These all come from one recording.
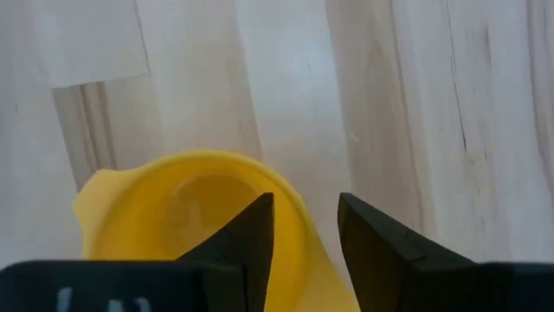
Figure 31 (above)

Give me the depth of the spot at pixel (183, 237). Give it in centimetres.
12.4
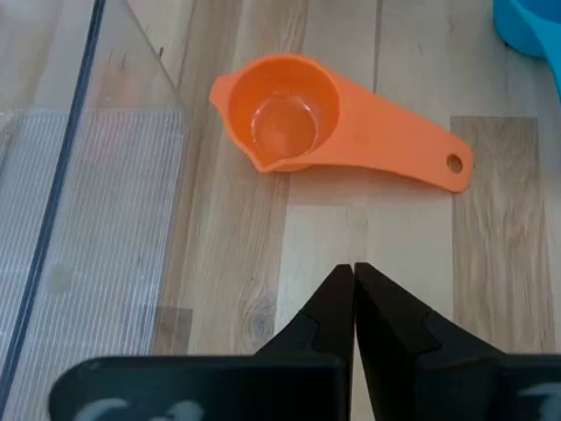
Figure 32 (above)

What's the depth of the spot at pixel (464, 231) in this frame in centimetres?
18.2
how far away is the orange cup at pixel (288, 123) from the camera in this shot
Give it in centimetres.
21.2
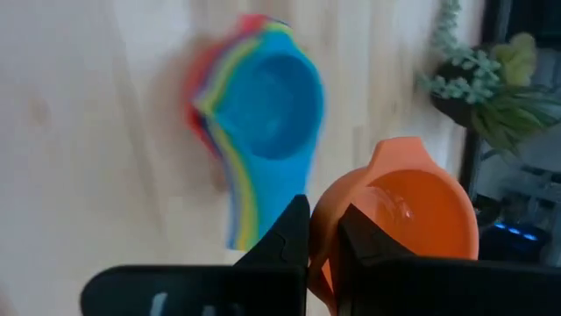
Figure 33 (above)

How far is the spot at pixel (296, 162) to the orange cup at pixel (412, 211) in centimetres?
8.8
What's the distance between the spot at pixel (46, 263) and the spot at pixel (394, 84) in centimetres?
35.7
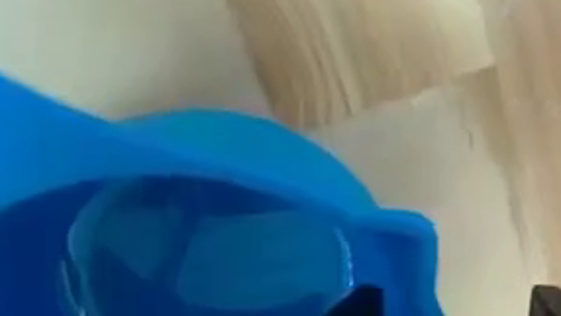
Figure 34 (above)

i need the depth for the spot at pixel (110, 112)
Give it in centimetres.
12.4
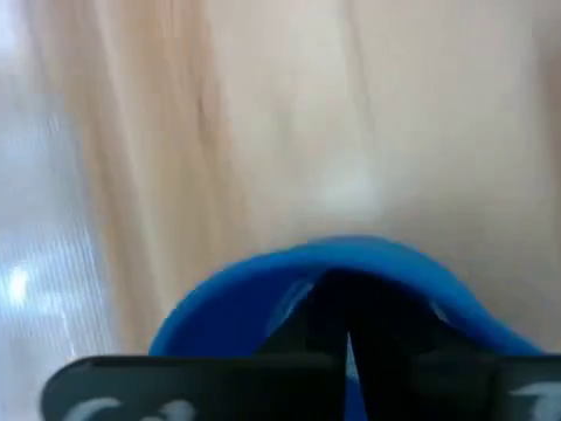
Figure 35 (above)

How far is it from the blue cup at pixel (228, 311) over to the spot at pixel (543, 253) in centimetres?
9.2
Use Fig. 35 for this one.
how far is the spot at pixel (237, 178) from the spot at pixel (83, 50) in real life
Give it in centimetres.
7.9
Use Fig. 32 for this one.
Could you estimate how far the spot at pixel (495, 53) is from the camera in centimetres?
20.6
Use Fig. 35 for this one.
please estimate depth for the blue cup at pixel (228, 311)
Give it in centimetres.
12.5
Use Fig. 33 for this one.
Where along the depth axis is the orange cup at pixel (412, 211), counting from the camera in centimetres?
12.2
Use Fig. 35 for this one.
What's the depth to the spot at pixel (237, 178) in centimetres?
12.3
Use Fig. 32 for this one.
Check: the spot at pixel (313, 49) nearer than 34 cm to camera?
Yes.
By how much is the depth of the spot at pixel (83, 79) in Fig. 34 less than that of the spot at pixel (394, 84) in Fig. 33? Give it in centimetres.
21.3
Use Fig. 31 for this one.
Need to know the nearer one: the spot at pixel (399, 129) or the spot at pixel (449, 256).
spot at pixel (449, 256)
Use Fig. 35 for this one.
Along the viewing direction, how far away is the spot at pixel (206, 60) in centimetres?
12.5
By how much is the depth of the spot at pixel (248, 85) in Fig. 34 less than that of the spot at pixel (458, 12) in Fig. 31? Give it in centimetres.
2.4
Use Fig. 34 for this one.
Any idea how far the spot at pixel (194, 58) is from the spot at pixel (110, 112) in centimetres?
1.9
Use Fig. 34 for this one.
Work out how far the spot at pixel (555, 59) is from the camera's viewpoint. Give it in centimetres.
12.0
